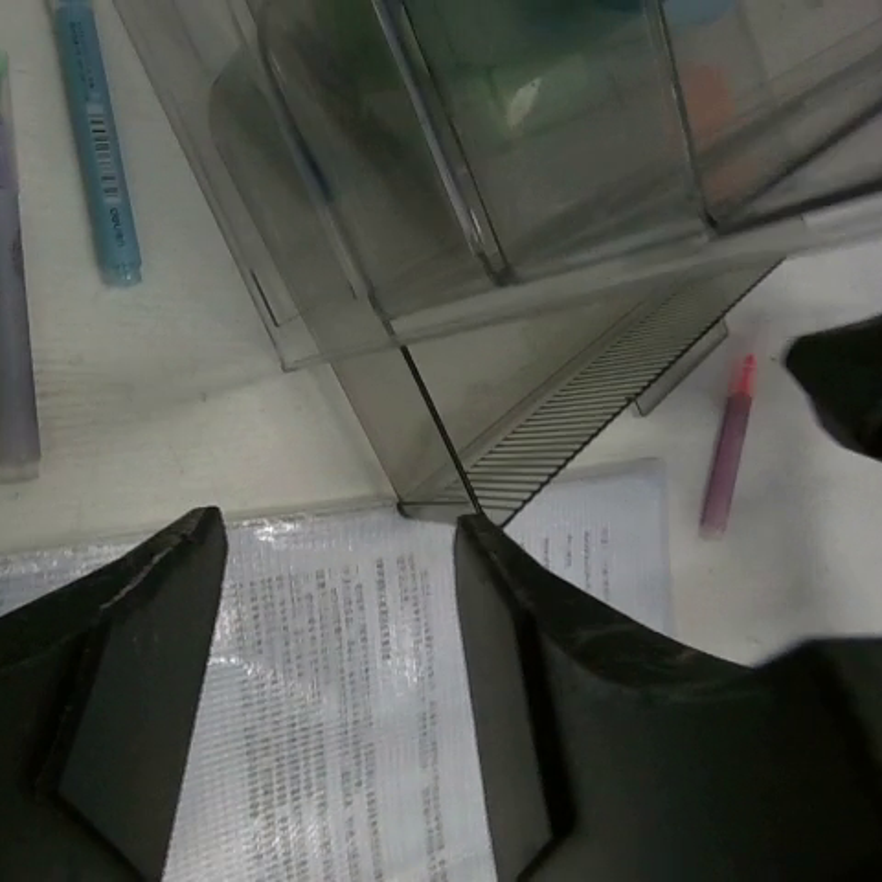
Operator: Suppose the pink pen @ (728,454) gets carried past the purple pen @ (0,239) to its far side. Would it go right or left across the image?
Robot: left
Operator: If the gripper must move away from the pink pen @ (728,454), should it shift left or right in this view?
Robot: left
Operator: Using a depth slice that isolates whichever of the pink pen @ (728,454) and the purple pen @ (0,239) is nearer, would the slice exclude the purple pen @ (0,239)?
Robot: no
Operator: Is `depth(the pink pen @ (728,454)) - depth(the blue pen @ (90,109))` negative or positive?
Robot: positive
